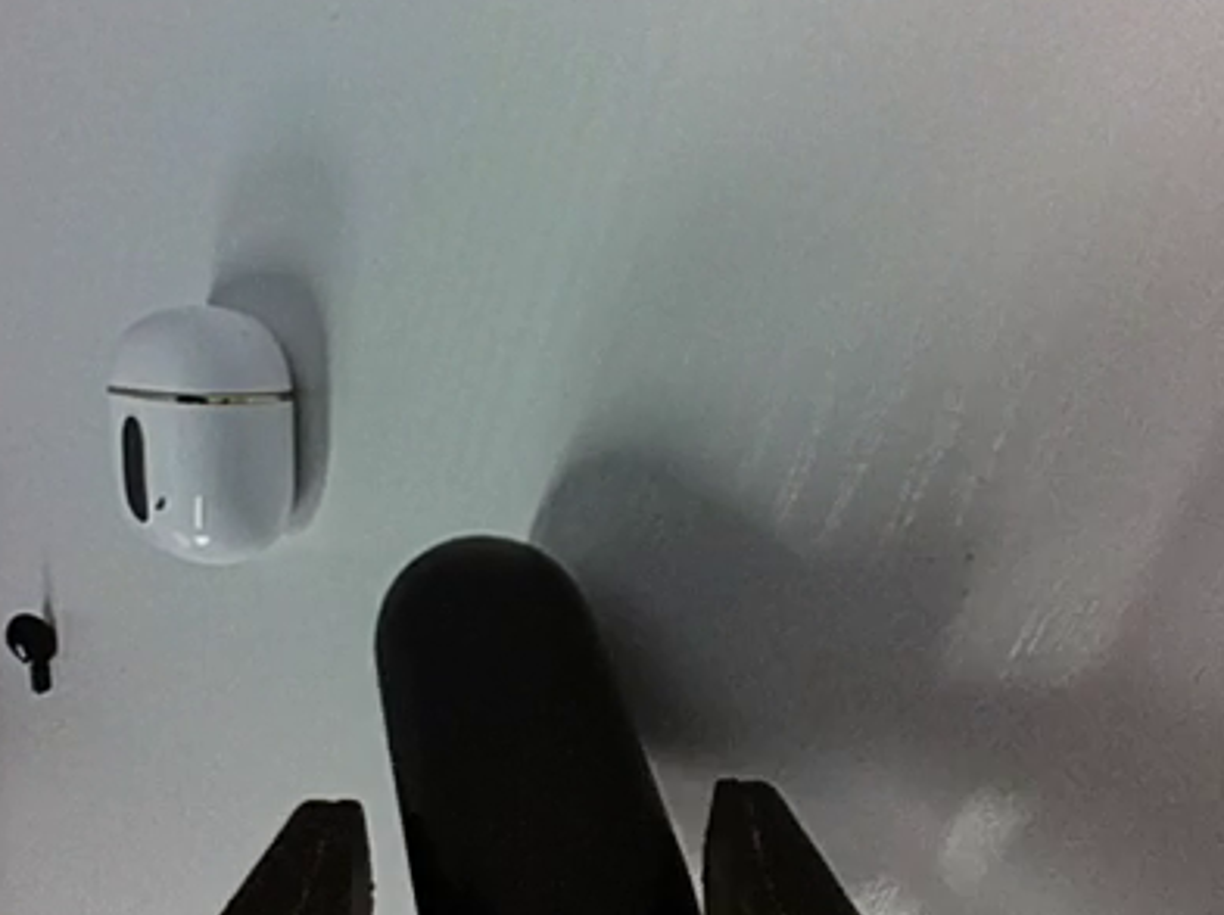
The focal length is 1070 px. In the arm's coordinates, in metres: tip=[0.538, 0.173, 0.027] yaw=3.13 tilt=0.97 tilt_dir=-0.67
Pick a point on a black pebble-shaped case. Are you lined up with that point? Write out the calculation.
Black pebble-shaped case: at (521, 770)
Spot straight below the gripper: (522, 849)
Offset right in the picture: about 0.006 m
Offset up in the picture: about 0.011 m
Picture right, in the arm's axes = (cos(yaw), sin(yaw)) = (cos(3.13), sin(3.13)) = (-1.000, 0.012)
Picture up, in the arm's axes = (-sin(yaw), cos(yaw)) = (-0.012, -1.000)
Move = offset right * picture right + offset up * picture up = 0.006 * (-1.000, 0.012) + 0.011 * (-0.012, -1.000) = (-0.006, -0.011) m
Target = tip + move = (0.538, 0.173) + (-0.006, -0.011) = (0.532, 0.162) m
Distance to move = sqrt((-0.006)^2 + (-0.011)^2) = 0.013 m
Lined up (within 0.02 m)? 0.013 < 0.02, so yes
